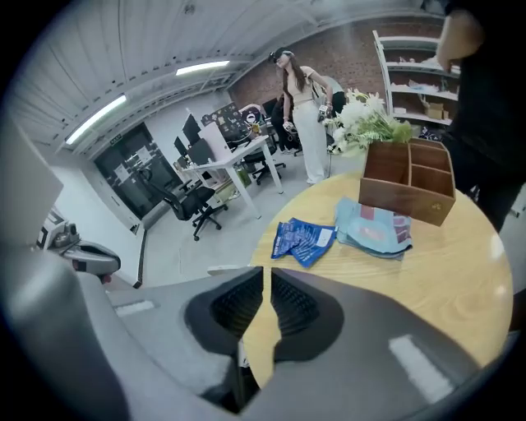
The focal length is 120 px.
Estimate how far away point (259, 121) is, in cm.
177.4
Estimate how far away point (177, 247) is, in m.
1.64
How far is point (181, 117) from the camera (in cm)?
293.4
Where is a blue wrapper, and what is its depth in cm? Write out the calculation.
Location: (303, 240)
Edges: (274, 237), (328, 249)
Apparent size = √((328 - 274)² + (249 - 237)²) = 55 px
Actual size ≈ 10.5 cm
Distance = focal length · actual size / apparent size = 120 · 10.5 / 55 = 22.9 cm
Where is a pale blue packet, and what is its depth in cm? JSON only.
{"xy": [374, 229], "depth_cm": 17.7}
